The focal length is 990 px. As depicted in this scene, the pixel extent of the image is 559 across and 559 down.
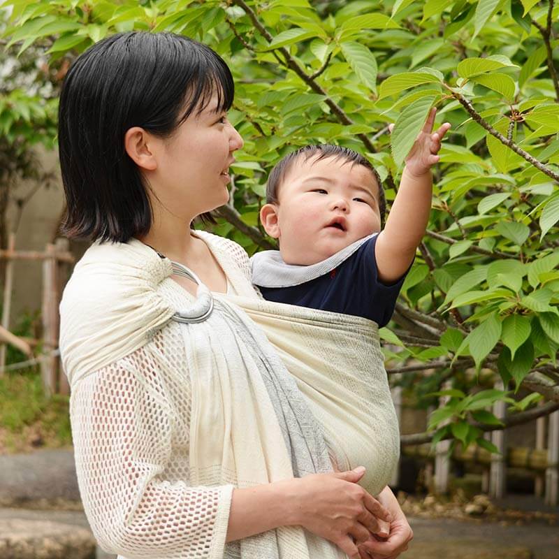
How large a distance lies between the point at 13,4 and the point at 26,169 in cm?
710

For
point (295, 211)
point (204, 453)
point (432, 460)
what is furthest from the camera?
point (432, 460)

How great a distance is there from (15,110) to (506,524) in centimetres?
367

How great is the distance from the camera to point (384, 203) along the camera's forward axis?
2.25 metres

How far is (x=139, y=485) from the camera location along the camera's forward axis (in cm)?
154

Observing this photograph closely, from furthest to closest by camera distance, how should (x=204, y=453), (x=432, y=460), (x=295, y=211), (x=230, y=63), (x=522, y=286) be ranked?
1. (x=432, y=460)
2. (x=230, y=63)
3. (x=522, y=286)
4. (x=295, y=211)
5. (x=204, y=453)

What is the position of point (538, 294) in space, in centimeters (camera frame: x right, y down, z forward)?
(60, 3, 230)

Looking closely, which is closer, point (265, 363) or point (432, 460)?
point (265, 363)

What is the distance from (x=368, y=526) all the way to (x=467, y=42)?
205cm

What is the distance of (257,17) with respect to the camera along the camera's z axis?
2711mm

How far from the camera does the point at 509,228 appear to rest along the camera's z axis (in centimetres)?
263

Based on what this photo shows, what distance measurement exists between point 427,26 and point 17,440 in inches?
208

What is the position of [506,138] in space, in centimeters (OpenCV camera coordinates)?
(46, -29, 202)

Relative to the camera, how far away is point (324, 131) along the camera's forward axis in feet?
8.90

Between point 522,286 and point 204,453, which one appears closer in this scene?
point 204,453

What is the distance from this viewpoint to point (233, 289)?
186cm

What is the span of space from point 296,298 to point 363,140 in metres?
1.13

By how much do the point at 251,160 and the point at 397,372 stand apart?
30.9 inches

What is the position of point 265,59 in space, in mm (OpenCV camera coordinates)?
(-39, -626, 2832)

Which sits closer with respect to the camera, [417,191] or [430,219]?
[417,191]

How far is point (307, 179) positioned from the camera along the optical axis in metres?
1.95

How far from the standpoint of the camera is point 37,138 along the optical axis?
649 centimetres

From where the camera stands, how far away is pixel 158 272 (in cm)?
170
